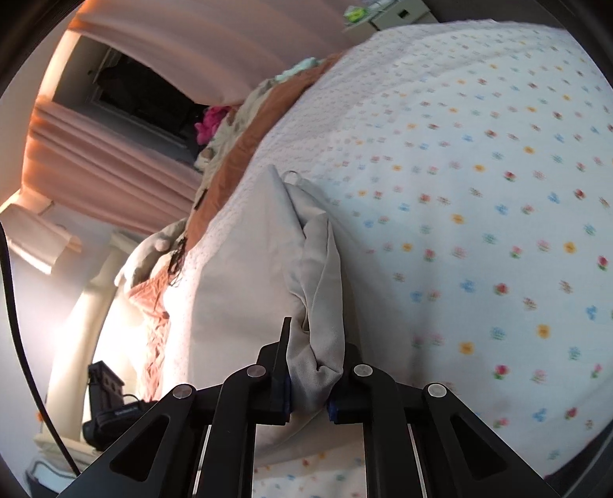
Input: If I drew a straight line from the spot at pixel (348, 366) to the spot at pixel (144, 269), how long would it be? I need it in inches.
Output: approximately 54.4 in
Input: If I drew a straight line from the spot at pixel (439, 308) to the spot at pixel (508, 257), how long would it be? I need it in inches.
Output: approximately 2.0 in
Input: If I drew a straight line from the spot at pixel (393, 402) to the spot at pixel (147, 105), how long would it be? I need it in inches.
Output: approximately 88.8 in
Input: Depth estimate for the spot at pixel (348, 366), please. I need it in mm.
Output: approximately 83 mm
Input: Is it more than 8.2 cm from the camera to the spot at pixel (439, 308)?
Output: yes
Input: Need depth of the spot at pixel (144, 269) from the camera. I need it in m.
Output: approximately 1.122 m
